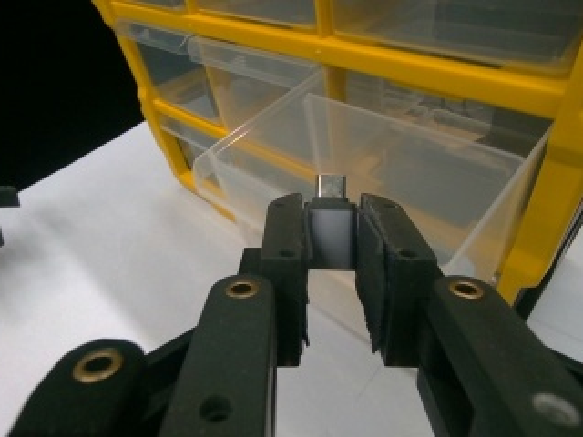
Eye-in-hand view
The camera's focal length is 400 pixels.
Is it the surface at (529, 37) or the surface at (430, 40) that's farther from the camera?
the surface at (430, 40)

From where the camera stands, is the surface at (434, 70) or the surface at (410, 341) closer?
the surface at (410, 341)

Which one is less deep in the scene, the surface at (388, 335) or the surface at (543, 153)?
the surface at (388, 335)

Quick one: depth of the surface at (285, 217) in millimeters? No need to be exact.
96mm

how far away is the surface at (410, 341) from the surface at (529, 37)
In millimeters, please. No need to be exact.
125mm

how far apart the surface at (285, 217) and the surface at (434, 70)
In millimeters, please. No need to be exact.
115mm

